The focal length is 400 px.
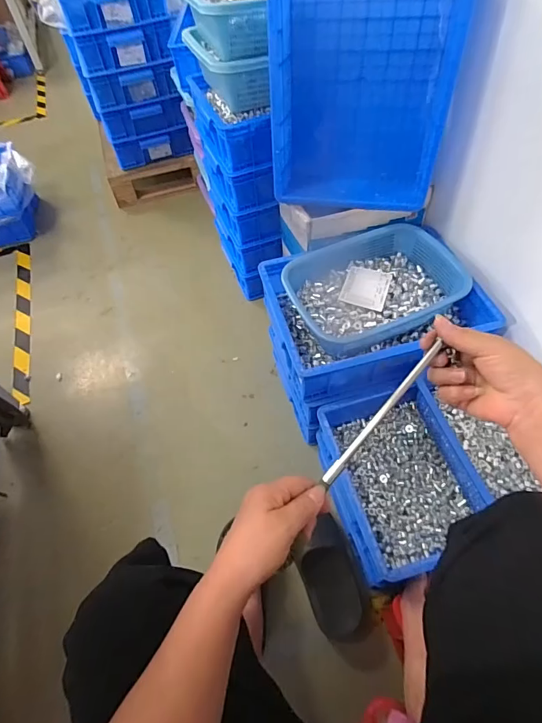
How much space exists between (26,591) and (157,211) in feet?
4.081

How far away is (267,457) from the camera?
0.958m

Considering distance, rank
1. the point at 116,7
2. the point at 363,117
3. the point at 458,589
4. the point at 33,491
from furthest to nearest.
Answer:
the point at 116,7, the point at 33,491, the point at 363,117, the point at 458,589

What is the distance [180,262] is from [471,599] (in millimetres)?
1200

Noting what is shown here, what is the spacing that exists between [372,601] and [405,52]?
1017 millimetres

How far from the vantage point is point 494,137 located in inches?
27.20

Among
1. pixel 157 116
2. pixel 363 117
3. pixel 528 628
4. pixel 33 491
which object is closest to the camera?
pixel 528 628

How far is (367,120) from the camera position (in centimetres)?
81.1

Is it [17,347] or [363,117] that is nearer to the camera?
[363,117]

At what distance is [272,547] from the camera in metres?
0.349

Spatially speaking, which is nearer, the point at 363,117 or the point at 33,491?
the point at 363,117

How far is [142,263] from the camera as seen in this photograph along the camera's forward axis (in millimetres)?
1363

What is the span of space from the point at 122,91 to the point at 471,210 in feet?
3.753

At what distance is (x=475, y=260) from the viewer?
0.815 m

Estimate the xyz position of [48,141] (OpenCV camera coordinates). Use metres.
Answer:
(-0.992, -0.986, 1.739)

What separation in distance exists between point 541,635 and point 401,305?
0.585 meters

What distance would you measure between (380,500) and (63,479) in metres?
0.711

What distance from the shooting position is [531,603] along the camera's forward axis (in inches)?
13.65

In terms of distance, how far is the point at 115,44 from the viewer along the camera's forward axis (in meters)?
1.172

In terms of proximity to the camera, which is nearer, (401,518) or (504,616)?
(504,616)

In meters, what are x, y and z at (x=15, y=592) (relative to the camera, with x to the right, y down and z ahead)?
(-0.522, 0.470, 0.836)

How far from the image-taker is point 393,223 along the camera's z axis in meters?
0.875

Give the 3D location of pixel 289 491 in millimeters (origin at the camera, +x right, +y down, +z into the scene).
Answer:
(18, 124, 390)
